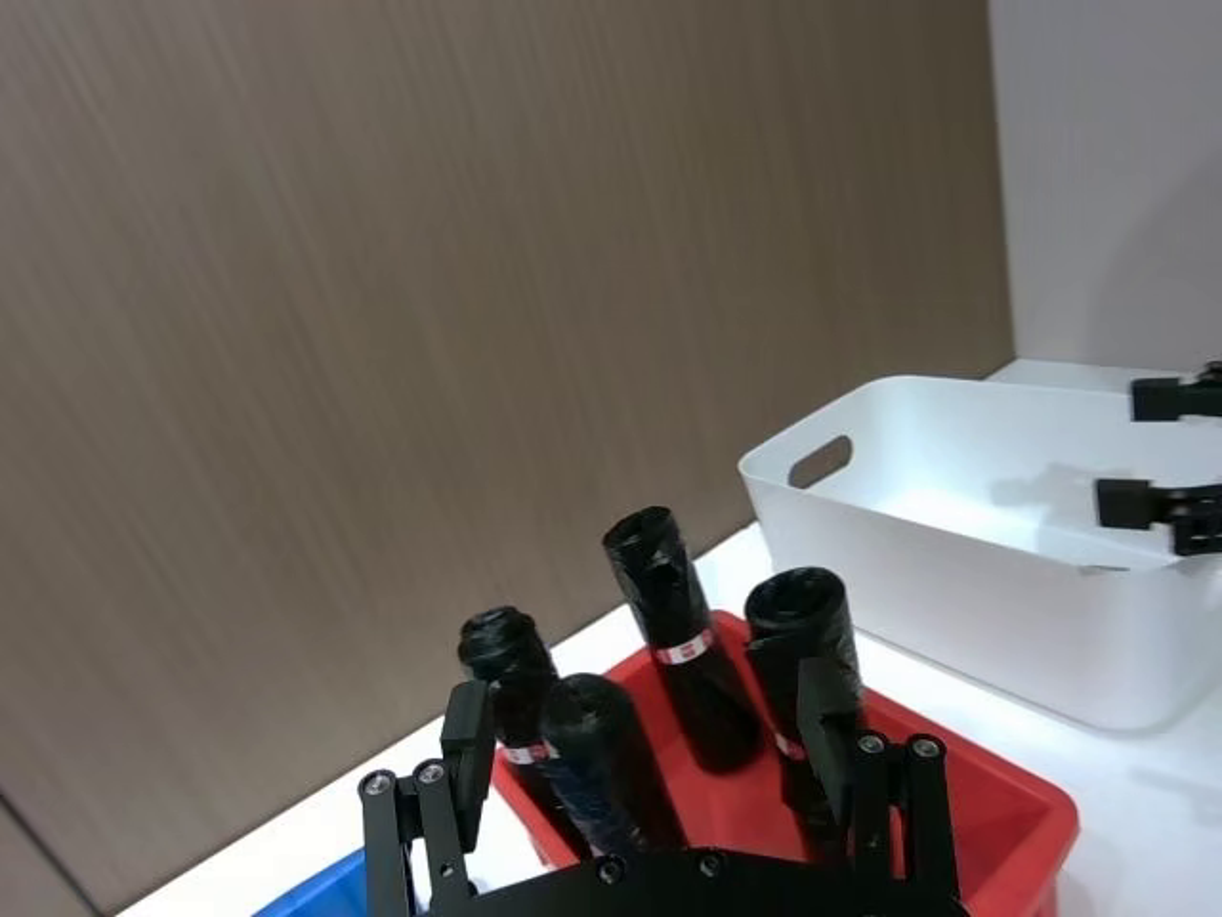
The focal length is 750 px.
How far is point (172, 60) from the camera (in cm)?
42.0
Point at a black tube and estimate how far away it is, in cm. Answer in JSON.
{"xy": [646, 553], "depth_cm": 40.0}
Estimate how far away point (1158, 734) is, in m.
0.383
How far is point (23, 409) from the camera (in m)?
0.410
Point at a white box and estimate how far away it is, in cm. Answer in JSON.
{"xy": [1007, 463], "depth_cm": 58.1}
